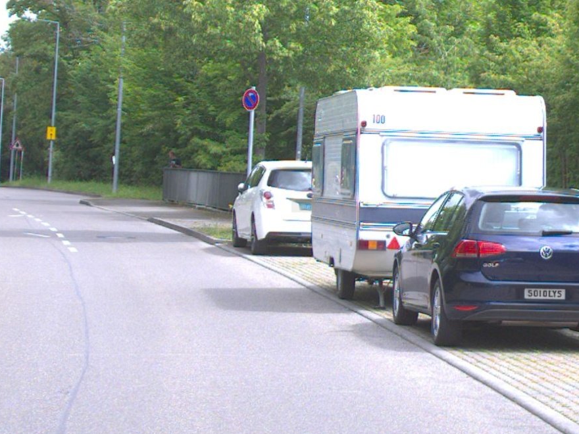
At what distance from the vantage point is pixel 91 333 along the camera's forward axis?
71.8ft

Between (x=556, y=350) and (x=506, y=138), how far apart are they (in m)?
5.16

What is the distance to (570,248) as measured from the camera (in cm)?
1969

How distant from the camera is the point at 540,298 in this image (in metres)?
19.7

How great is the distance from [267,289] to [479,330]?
957cm

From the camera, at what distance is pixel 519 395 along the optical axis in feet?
52.9

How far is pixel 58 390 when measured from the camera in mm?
16363

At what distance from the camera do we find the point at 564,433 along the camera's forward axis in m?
14.0

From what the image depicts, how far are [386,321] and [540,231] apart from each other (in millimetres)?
4640

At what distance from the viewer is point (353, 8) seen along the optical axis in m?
43.9

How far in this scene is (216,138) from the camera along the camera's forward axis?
229 ft

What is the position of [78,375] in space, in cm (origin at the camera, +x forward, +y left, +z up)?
(1744, 162, -122)

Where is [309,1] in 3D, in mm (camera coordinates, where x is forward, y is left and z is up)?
(43816, -386, 4161)

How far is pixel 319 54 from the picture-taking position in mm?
44752

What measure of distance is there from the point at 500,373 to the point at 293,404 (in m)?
2.64

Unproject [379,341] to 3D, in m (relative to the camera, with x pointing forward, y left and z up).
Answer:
(21.33, -0.85, -1.17)

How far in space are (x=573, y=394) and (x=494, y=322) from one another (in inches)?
145
